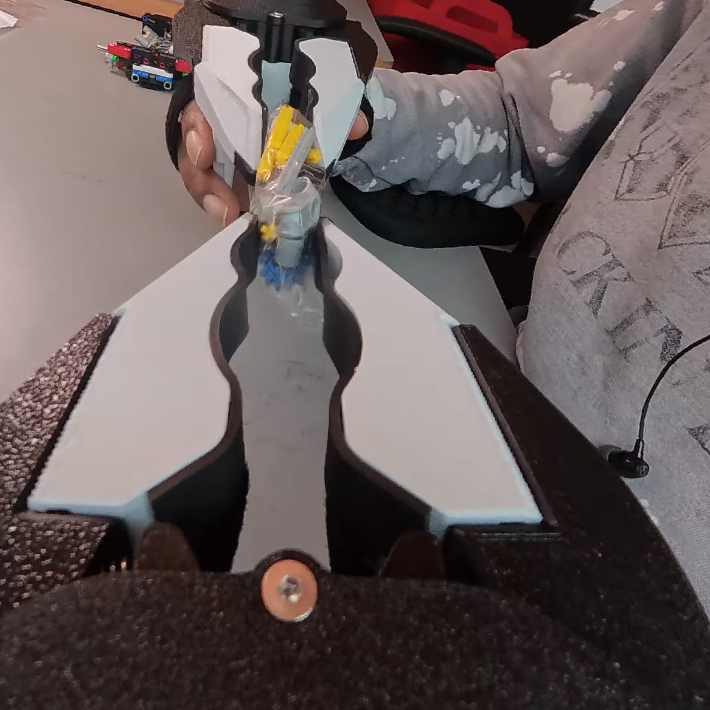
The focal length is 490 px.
What's the spatial distance between point (699, 62) and point (398, 303), in cm? -> 28.8 cm
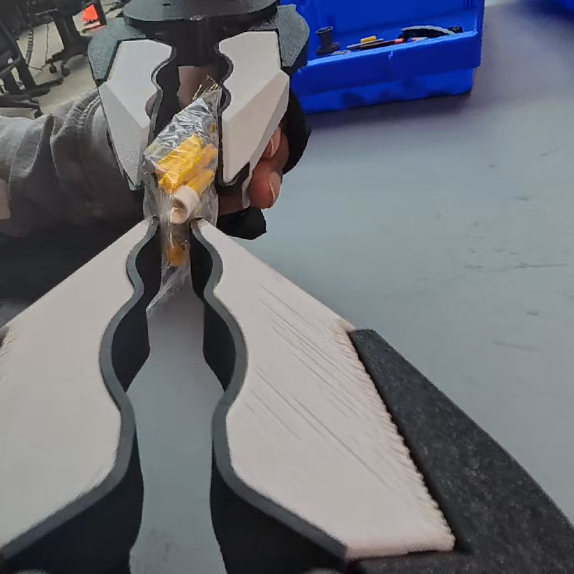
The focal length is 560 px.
What's the spatial distance between point (62, 335) and point (381, 52), in cm? -> 44.5 cm
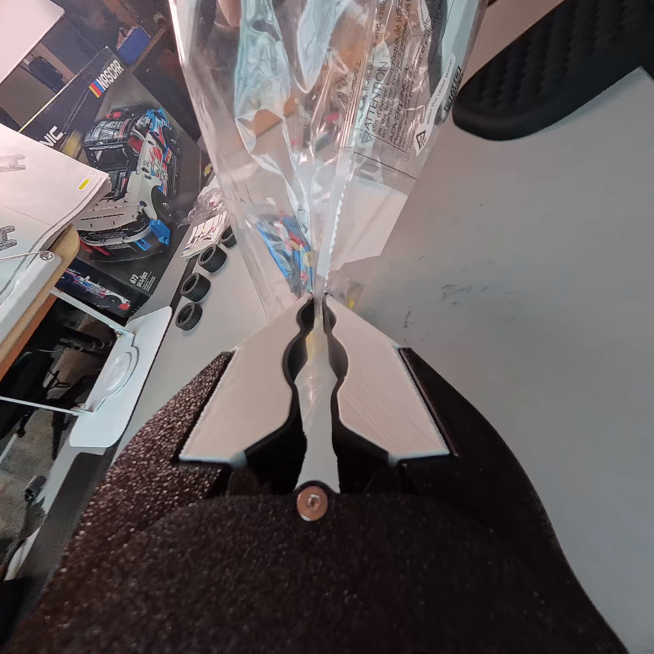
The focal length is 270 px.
What's the spatial distance between point (298, 106) and point (446, 277), in cm? -> 16.6 cm
